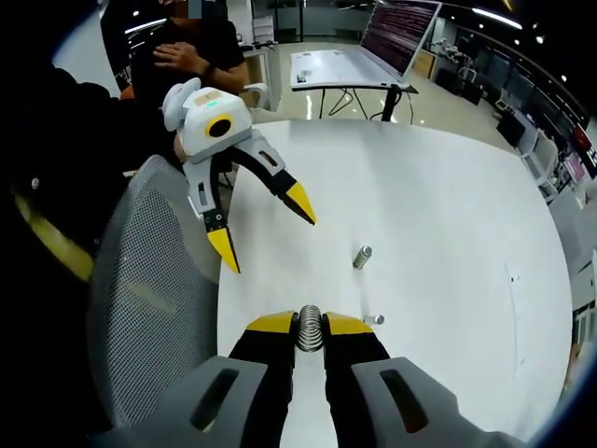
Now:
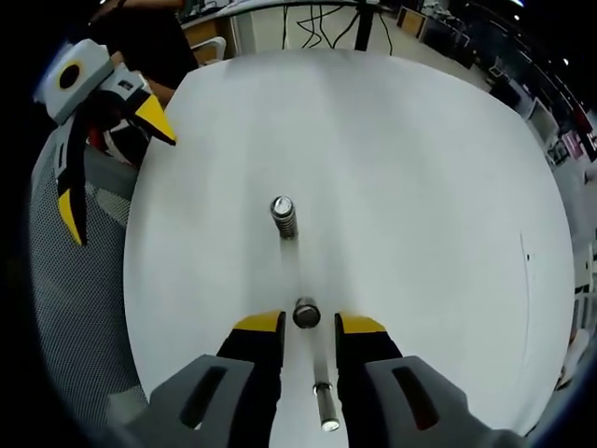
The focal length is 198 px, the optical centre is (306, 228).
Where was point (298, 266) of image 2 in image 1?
[363, 281]
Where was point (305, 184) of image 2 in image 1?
[363, 233]
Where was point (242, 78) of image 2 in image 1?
[304, 143]
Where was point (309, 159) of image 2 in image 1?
[364, 216]
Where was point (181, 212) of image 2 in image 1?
[279, 246]
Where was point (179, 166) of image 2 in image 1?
[271, 212]
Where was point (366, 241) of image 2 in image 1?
[398, 266]
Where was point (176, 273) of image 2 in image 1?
[279, 287]
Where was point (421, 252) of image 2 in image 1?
[430, 273]
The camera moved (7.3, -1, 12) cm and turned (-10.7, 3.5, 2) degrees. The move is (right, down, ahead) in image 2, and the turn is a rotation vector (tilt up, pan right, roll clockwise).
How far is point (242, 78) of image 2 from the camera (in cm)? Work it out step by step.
Same point in image 1: (304, 143)
Lens distortion: too large to triangulate
Depth by eye ≈ 25.1 cm
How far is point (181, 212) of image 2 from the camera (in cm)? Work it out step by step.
Same point in image 1: (279, 246)
Lens distortion: too large to triangulate
Depth by eye ≈ 17.8 cm
